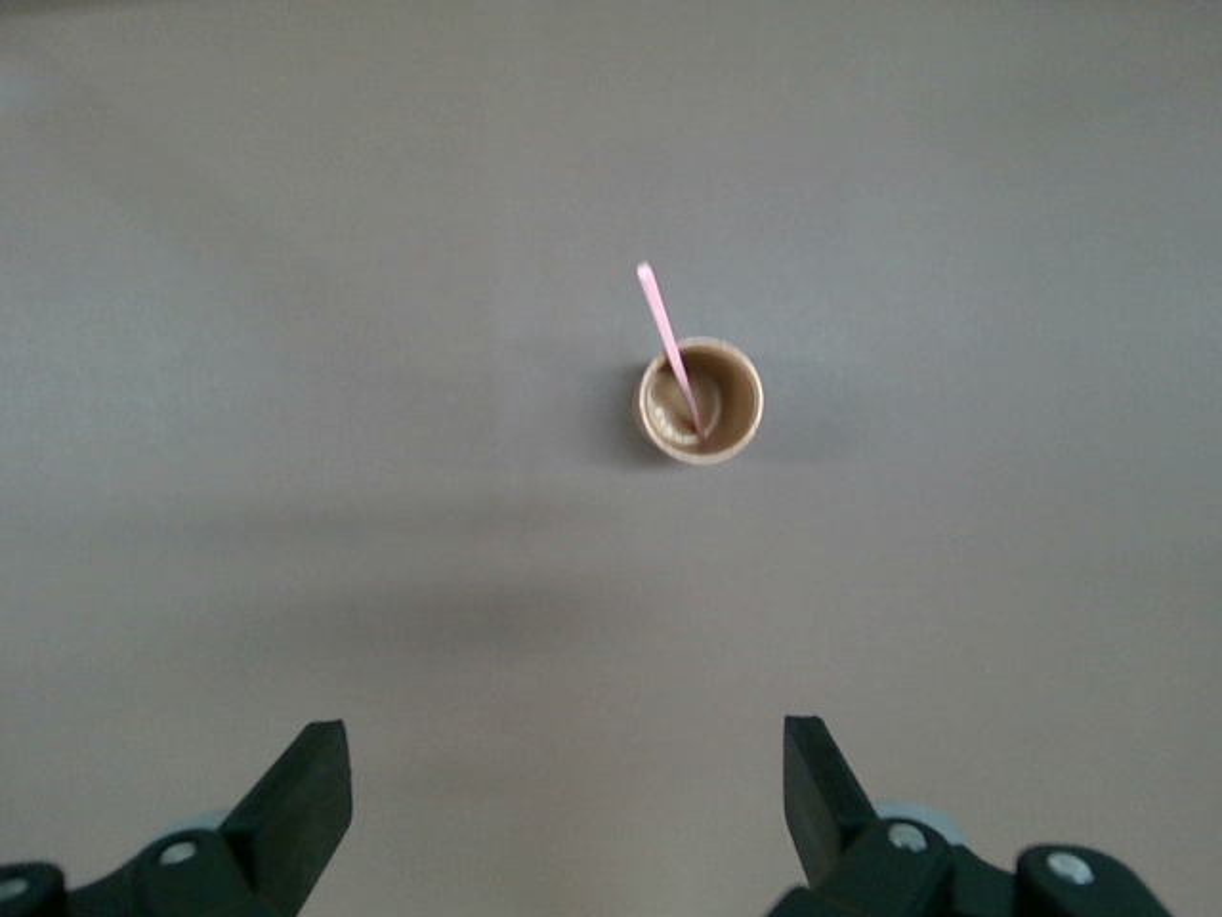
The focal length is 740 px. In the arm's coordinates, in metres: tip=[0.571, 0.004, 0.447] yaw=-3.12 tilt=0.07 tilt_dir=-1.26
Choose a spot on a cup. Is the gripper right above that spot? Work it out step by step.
Cup: at (728, 390)
Going straight down, the gripper lands at: (608, 505)
Offset right in the picture ~ 0.089 m
Offset up in the picture ~ 0.091 m
Picture right, in the arm's axes = (cos(yaw), sin(yaw)) = (cos(-3.12), sin(-3.12)) = (-1.000, -0.022)
Picture up, in the arm's axes = (-sin(yaw), cos(yaw)) = (0.022, -1.000)
Move = offset right * picture right + offset up * picture up = 0.089 * (-1.000, -0.022) + 0.091 * (0.022, -1.000) = (-0.087, -0.093) m
Target = tip + move = (0.571, 0.004) + (-0.087, -0.093) = (0.484, -0.089) m
Distance to move = sqrt((-0.087)**2 + (-0.093)**2) = 0.127 m
Lined up (within 0.02 m)? 0.127 >= 0.02, so no
